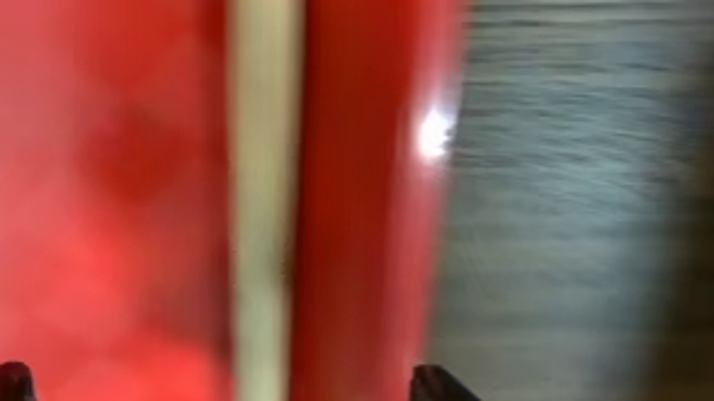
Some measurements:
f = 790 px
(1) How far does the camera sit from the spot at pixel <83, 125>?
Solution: 9.6 centimeters
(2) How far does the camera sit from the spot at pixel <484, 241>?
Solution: 12.3 centimeters
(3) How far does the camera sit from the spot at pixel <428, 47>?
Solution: 9.8 centimeters
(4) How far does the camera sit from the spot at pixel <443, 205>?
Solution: 11.8 centimeters
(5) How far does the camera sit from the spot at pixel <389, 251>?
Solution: 11.4 centimeters
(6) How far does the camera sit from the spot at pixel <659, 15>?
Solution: 10.5 centimeters
